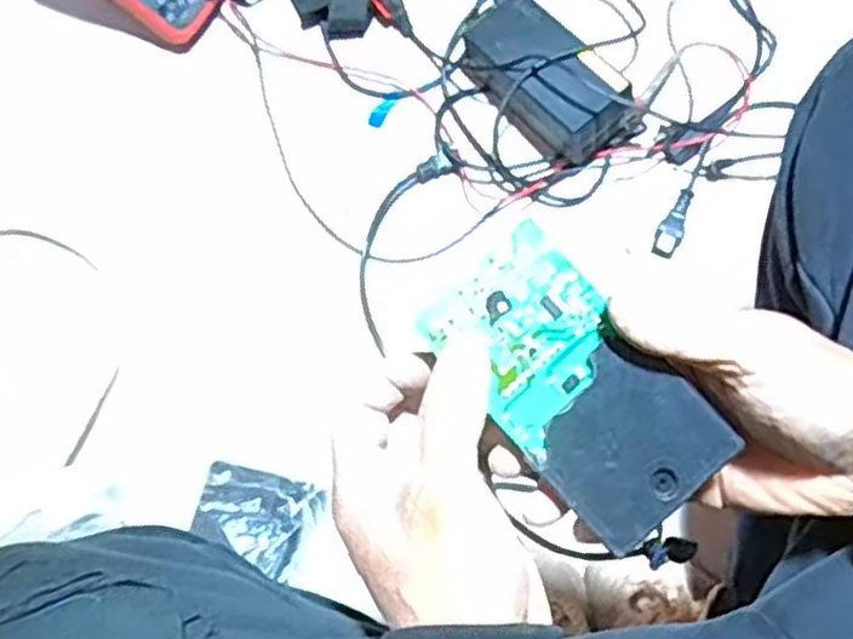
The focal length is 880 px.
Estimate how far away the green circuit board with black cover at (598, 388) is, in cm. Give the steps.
Endpoints: (467, 274), (685, 503)
Physical size ≈ 12.6 cm
Size in the image = √((685 − 467)² + (503 − 274)²) = 316 px
Distance from the camera = focal length × physical size / size in the image = 880 × 12.6 / 316 = 35.1 cm
